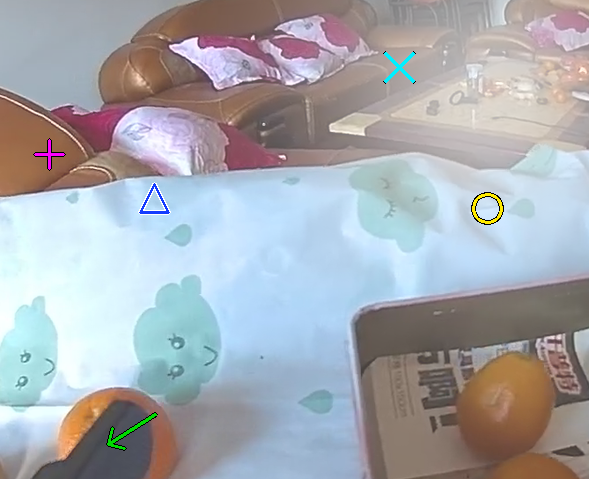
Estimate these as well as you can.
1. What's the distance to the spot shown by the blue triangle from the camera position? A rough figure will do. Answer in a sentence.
The distance between the lens and the spot shown by the blue triangle is 29 cm.
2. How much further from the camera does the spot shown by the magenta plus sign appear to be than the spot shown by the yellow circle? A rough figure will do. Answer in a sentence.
From the camera, the spot shown by the magenta plus sign is more distant than the spot shown by the yellow circle by 83 cm.
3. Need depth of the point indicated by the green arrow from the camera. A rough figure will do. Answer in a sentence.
Along the camera's viewing axis, the point indicated by the green arrow is 9 cm out.
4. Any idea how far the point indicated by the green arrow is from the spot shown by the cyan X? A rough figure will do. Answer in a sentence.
Between the point indicated by the green arrow and the spot shown by the cyan X, the distance is 296 cm.
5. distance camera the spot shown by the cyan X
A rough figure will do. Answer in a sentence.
The range from the camera to the spot shown by the cyan X is 281 cm.
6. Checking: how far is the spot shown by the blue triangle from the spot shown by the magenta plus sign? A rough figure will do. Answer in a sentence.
From the spot shown by the blue triangle to the spot shown by the magenta plus sign it is 93 cm.
